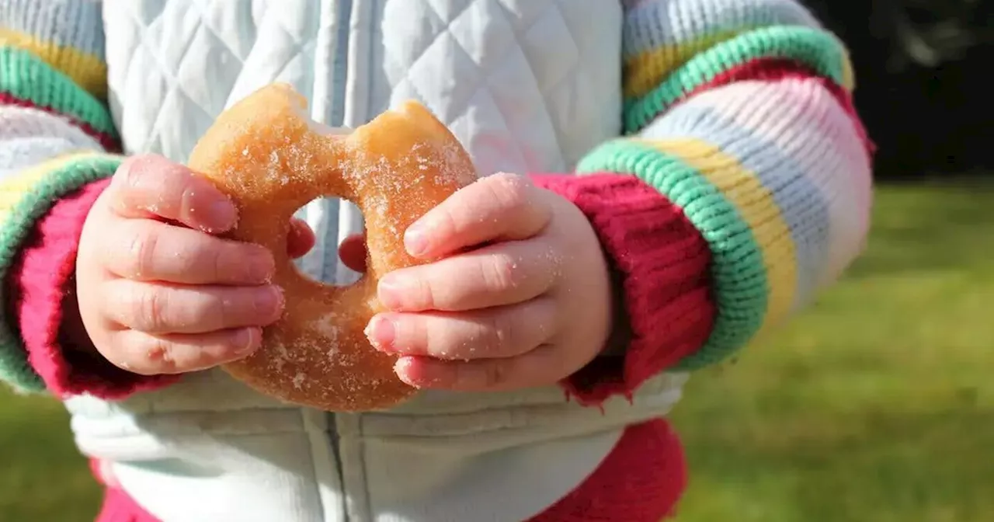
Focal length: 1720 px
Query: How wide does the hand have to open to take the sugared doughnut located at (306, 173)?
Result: 3 inches
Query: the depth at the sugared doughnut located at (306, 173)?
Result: 19 inches
